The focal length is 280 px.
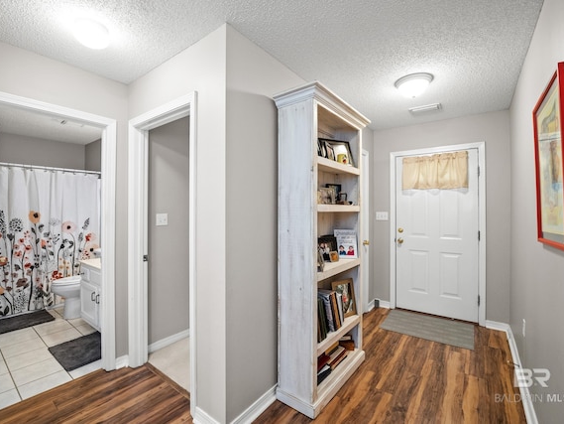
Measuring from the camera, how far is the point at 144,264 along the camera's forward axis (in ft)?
7.73

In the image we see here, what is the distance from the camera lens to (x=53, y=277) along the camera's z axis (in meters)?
3.88

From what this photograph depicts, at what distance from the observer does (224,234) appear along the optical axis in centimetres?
162

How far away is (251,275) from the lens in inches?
70.0

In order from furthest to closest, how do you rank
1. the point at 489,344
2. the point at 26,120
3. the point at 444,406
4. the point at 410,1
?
the point at 26,120 > the point at 489,344 > the point at 444,406 > the point at 410,1

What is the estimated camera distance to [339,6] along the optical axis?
1519mm

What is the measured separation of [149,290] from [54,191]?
106 inches

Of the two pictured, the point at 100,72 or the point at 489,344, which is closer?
the point at 100,72

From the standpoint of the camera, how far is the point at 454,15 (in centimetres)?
159

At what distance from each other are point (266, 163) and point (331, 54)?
3.07 feet

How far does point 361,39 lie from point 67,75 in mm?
2149

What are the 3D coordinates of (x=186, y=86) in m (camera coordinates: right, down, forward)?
(-0.65, -0.86, 1.89)

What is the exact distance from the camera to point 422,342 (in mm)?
2806

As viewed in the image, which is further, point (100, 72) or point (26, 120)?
point (26, 120)

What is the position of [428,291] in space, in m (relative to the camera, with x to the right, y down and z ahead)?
(1.85, 1.00, 3.49)

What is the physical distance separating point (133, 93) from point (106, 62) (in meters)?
0.32

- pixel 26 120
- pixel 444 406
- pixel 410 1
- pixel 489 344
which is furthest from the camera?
pixel 26 120

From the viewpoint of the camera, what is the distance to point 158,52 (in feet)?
6.35

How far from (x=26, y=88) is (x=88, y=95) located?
14.8 inches

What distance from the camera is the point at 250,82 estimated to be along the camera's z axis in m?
1.80

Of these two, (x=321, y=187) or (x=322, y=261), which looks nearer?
(x=322, y=261)

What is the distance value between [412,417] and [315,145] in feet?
6.10

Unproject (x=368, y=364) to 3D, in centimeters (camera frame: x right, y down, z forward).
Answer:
(75, 132, 239)
